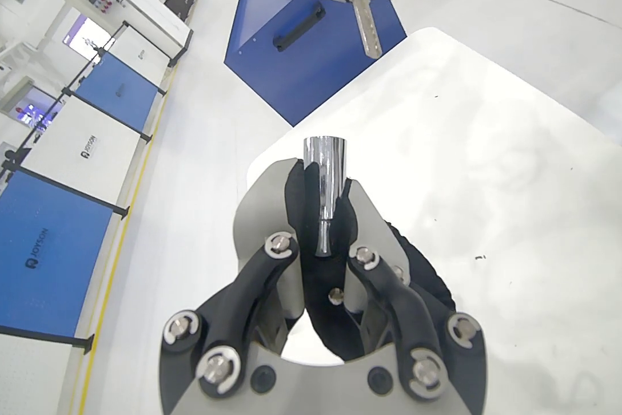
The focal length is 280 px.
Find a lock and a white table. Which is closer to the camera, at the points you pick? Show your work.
Lock: pixel (323, 177), depth ≈ 11.0 cm
White table: pixel (490, 156), depth ≈ 39.2 cm
Comparison: 11.0 < 39.2
Closer to the camera: lock
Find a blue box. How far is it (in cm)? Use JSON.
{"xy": [294, 35], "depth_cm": 62.7}
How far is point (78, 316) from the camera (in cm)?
231.5
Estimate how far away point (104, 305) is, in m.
2.384
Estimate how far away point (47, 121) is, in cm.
327.6
